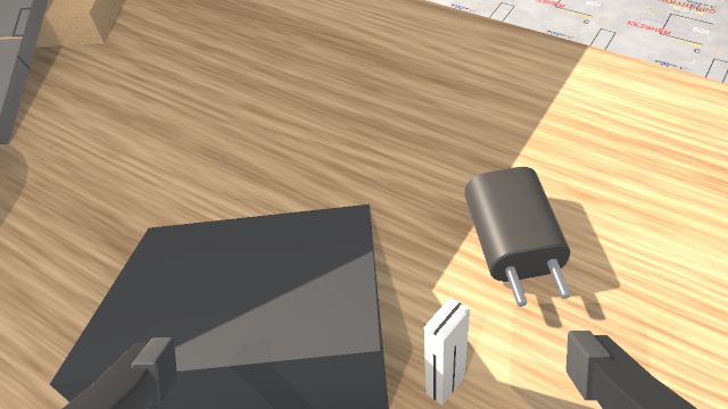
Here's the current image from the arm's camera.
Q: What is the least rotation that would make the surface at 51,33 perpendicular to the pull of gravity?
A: About 90 degrees
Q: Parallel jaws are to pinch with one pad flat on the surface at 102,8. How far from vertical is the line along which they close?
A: About 90 degrees
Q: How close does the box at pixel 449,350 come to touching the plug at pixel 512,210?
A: About 3.6 cm
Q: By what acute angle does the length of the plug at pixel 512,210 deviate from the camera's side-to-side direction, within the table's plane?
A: About 81 degrees
